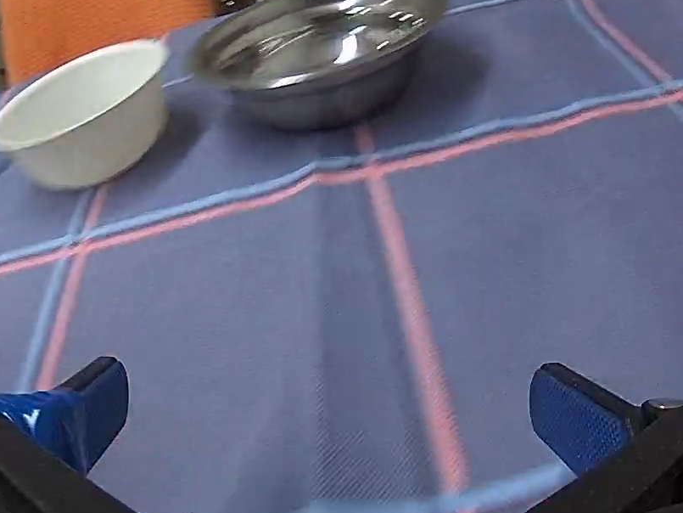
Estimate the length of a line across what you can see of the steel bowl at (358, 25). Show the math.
True span ≈ 10.7 cm
Edge pixels: (215, 84), (430, 31)
Span in pixels = √((430 - 215)² + (84 - 31)²) = 221 px
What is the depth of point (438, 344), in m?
0.201
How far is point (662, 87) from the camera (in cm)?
28.4
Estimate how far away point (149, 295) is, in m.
0.255
